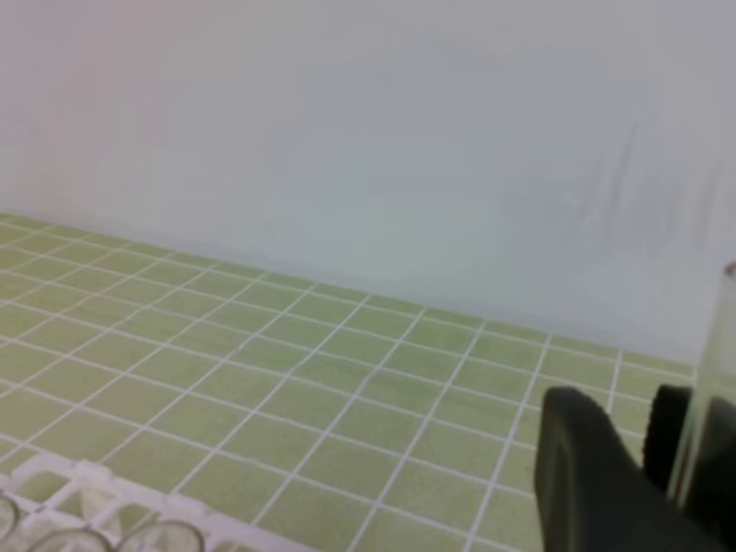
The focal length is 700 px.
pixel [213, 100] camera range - 22.1 inches
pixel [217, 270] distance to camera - 23.6 inches
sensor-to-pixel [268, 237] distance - 23.6 inches
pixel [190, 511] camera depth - 9.9 inches
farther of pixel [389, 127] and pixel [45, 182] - Pixel [45, 182]
